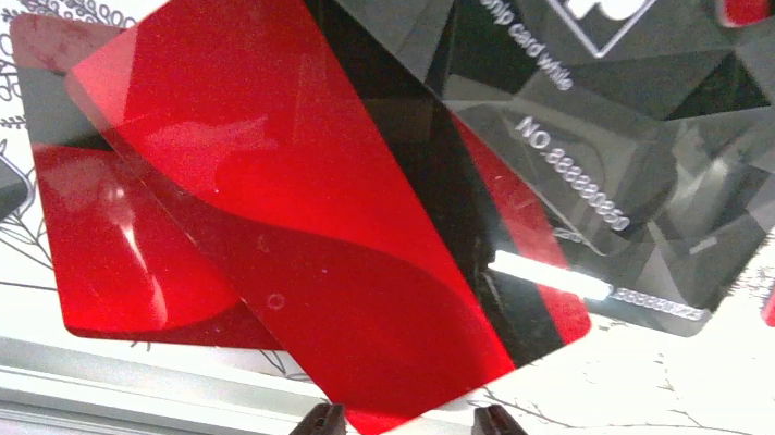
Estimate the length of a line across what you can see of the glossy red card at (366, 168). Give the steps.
Physical size ~ 4.7 cm
Endpoints: (233, 283), (440, 105)
Size in pixels = sqrt((440 - 233)**2 + (283 - 105)**2) = 273 px
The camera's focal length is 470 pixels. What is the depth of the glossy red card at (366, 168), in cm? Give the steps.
Depth = focal length * physical size / size in pixels = 470 * 4.7 / 273 = 8.1 cm
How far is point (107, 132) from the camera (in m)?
0.071
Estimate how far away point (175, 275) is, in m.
0.082
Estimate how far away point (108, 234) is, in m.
0.078
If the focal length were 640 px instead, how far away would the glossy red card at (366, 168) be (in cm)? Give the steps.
Depth = focal length * physical size / size in pixels = 640 * 4.7 / 273 = 11.0 cm
